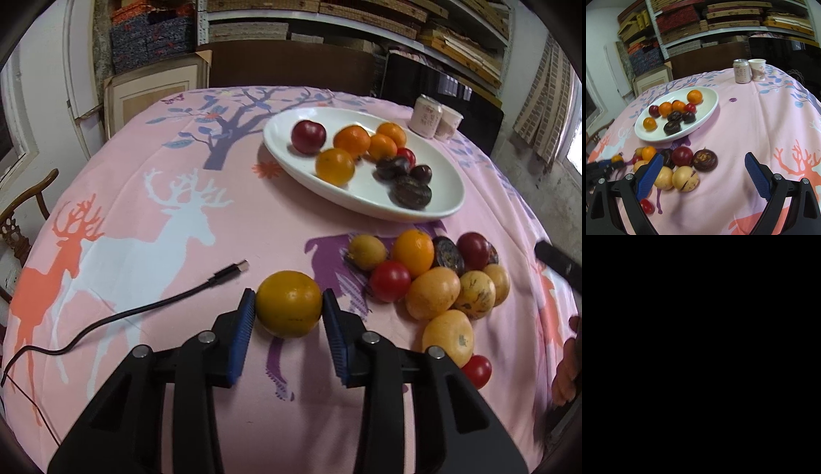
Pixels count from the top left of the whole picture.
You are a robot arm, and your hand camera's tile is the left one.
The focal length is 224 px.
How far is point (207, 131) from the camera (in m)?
0.29
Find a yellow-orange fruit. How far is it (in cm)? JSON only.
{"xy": [289, 303], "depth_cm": 10.6}
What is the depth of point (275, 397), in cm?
10.4
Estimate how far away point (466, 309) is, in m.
0.13
